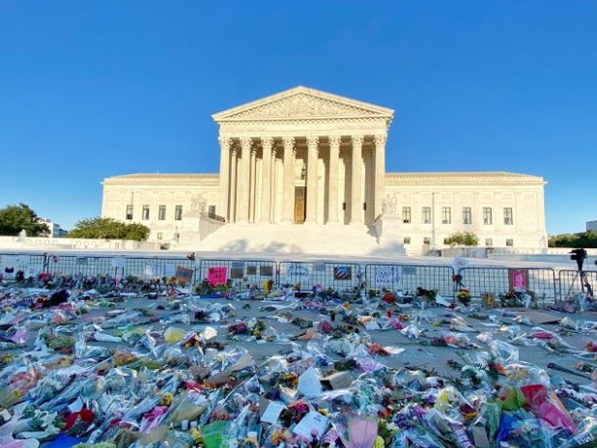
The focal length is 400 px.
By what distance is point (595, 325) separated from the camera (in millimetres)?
6277

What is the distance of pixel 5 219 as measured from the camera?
34.2 m

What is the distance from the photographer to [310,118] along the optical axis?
32.8 meters

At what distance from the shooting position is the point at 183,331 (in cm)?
534

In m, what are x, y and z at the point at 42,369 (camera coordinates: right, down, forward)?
(-2.43, 1.38, 3.79)

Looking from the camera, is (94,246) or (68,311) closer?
(68,311)

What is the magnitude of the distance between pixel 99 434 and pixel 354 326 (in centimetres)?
411

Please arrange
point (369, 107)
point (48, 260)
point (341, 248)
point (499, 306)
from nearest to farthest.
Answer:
point (499, 306) < point (48, 260) < point (341, 248) < point (369, 107)

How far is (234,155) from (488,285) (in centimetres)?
2740

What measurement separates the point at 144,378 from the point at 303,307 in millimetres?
4351

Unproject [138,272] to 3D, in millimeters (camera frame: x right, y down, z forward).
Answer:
(-4482, 1363, 11166)

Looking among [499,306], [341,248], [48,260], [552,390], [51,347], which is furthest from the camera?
[341,248]

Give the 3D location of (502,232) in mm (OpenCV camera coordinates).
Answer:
(23854, 940, 46537)

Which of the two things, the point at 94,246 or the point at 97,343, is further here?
the point at 94,246

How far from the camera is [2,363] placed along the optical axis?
4154 mm

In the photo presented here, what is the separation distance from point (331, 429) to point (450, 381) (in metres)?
1.53

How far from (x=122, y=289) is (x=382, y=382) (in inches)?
299

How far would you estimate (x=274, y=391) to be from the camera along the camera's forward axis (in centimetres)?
341

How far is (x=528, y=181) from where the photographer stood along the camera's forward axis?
46.1 metres

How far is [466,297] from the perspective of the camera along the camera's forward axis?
8613 mm

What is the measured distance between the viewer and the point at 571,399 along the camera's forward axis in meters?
3.28

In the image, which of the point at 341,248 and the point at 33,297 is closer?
the point at 33,297

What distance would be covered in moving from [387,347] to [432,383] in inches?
57.1
